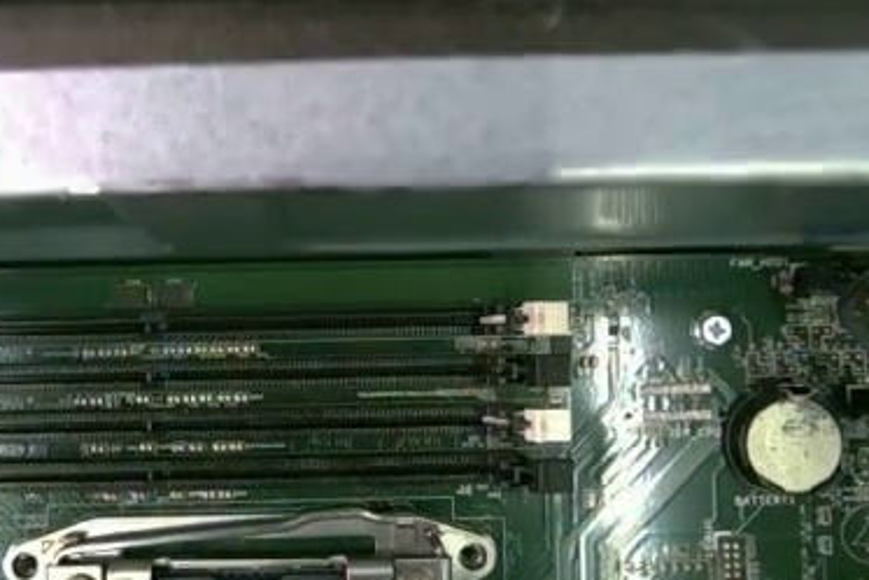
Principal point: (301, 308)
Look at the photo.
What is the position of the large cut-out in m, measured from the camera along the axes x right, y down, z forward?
-0.058, 0.054, 0.193
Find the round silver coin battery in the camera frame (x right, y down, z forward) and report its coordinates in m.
0.101, 0.026, 0.189
